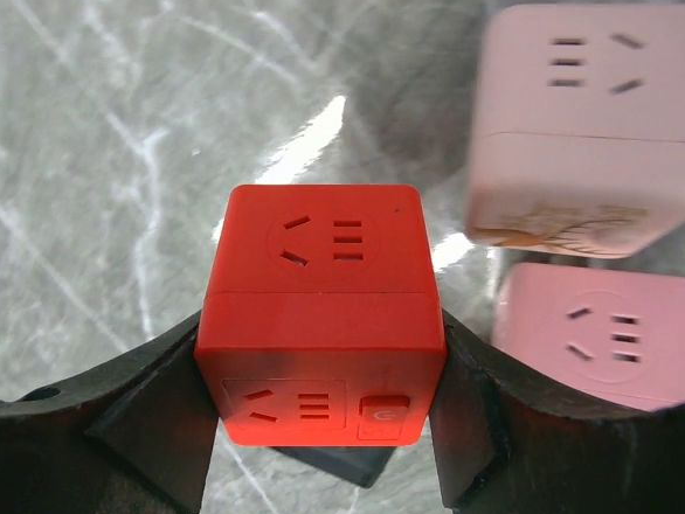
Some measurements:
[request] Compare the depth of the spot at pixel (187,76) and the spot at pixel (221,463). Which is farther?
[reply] spot at pixel (221,463)
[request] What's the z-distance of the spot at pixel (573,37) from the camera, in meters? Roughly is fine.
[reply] 0.12
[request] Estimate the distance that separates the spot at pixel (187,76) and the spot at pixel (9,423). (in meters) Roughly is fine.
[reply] 0.18
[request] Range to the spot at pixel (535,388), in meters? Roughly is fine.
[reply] 0.08
